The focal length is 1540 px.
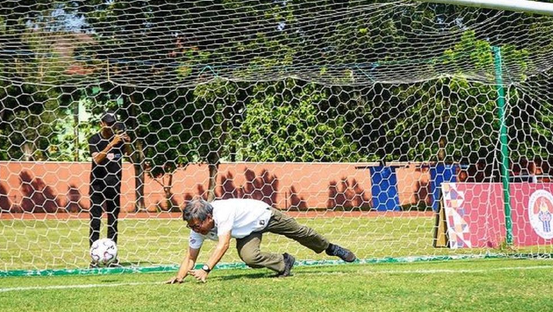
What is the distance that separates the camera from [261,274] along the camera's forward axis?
14486 mm

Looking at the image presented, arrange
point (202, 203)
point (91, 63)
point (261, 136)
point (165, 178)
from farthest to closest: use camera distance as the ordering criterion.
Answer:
1. point (165, 178)
2. point (261, 136)
3. point (91, 63)
4. point (202, 203)

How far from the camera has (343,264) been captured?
54.8 feet

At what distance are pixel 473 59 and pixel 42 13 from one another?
6364 mm

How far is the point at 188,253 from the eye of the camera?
13.5 meters

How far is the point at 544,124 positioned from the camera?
3143cm

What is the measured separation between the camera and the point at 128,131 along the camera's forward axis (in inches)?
1001

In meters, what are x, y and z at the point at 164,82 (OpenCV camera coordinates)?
(-1.51, -1.00, 20.82)

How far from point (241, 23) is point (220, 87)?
113 inches

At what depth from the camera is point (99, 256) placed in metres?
15.6

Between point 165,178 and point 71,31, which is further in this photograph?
point 165,178

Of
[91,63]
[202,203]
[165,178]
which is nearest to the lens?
[202,203]

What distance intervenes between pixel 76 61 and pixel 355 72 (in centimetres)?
444

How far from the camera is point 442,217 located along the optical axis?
20942mm

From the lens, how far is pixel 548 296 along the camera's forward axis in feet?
35.6

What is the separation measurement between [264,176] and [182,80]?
22.2 meters

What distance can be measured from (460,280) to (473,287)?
97 cm

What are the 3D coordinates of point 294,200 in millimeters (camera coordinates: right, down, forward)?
(553, 1340, 46565)

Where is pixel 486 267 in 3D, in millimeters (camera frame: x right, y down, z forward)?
(2114, 1123, 15481)

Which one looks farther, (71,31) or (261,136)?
(261,136)

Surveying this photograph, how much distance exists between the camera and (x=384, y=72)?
71.9ft

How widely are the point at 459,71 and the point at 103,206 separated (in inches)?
252

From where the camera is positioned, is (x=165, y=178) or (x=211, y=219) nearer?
(x=211, y=219)
